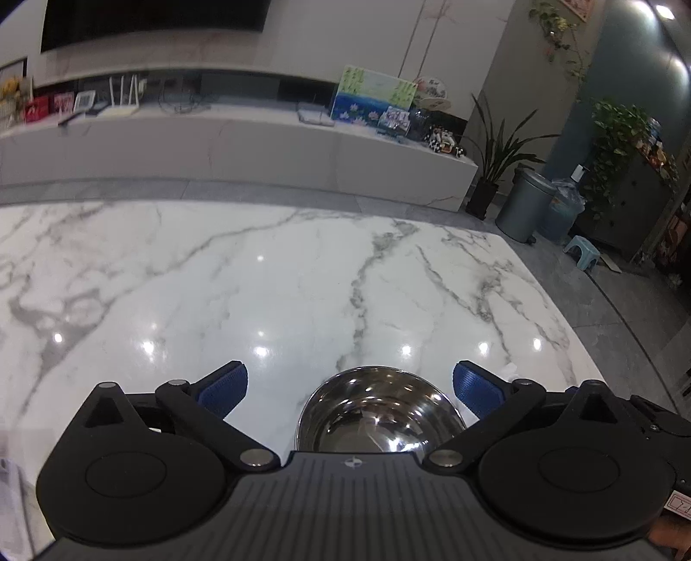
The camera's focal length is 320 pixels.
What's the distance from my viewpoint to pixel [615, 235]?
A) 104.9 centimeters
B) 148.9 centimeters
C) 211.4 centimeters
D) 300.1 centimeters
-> C
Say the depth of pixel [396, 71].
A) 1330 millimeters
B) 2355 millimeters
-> A
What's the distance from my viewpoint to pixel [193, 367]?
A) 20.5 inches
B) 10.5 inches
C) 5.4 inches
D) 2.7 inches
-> B
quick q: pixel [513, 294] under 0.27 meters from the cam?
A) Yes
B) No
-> B
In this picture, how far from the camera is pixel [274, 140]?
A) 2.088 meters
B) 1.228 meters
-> B
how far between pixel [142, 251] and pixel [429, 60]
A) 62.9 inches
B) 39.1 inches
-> A
